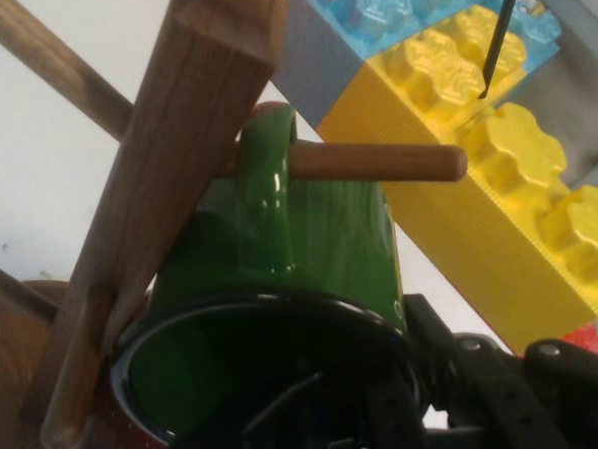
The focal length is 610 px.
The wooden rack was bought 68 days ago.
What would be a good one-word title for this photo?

Mug

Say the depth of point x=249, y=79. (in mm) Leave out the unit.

132

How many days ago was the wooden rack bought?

68 days ago

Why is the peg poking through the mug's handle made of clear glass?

It isn't glass; it looks like wood.

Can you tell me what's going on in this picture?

A shiny green mug with a dark rim hangs by its handle from a wooden peg rack, with large toy-style building bricks beside it and black gripper parts in the foreground.

